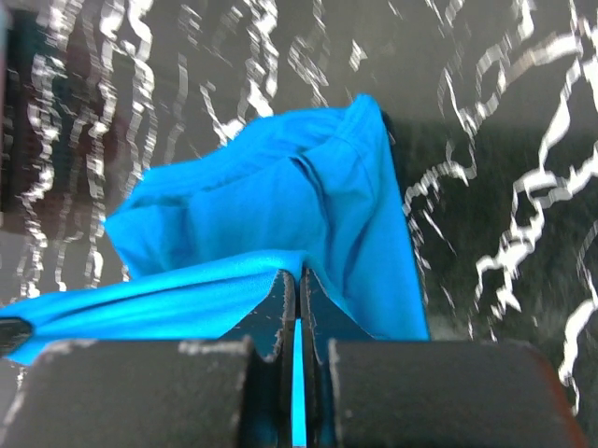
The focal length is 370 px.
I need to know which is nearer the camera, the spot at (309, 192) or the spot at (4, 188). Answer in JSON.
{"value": "spot at (309, 192)"}
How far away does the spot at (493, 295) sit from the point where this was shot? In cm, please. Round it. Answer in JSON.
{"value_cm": 22}
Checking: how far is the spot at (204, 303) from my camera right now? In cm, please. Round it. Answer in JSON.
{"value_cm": 20}
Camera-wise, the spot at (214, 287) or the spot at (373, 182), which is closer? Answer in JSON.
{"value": "spot at (214, 287)"}
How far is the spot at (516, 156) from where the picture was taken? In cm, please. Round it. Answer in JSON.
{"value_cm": 21}
